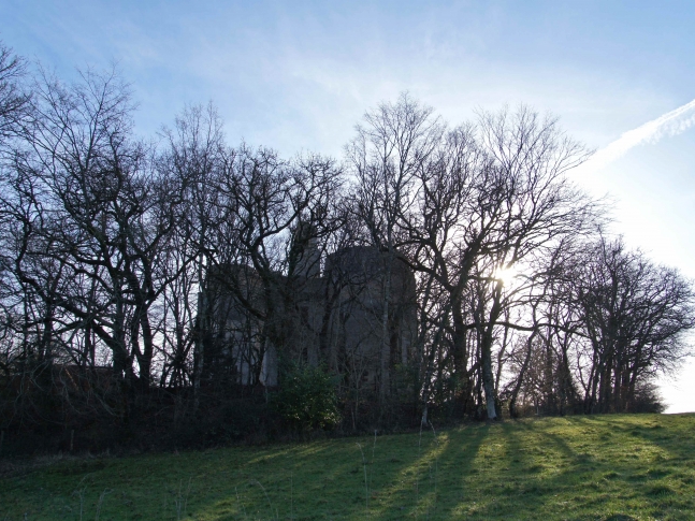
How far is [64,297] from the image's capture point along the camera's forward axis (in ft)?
74.7

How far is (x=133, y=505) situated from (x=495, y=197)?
66.5 feet

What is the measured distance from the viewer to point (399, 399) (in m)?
25.3

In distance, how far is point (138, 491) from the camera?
47.9 feet

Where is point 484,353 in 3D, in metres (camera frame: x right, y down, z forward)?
(6.63, 4.51, 27.59)

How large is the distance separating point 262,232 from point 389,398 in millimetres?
9820

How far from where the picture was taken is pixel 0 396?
22.7 meters

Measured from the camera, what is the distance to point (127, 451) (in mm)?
23596

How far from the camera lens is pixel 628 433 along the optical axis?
16.4 meters

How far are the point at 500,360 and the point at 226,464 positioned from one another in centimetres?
1689

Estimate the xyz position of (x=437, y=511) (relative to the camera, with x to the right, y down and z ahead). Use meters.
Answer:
(1.50, 4.19, 9.56)

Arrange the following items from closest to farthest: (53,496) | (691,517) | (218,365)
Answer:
(691,517)
(53,496)
(218,365)

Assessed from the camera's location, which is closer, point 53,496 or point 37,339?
point 53,496

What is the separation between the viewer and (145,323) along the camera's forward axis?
25.3m

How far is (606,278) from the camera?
35664 mm

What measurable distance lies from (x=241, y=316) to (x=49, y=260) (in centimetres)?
975

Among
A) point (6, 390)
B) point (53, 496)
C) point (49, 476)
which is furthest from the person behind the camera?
point (6, 390)

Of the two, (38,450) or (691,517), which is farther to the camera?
(38,450)

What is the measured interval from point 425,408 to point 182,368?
36.3ft

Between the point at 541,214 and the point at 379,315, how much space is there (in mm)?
9123

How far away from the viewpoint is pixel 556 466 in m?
12.3

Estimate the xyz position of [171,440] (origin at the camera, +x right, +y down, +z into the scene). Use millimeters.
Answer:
(-7218, 7403, 23831)

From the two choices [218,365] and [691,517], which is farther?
[218,365]
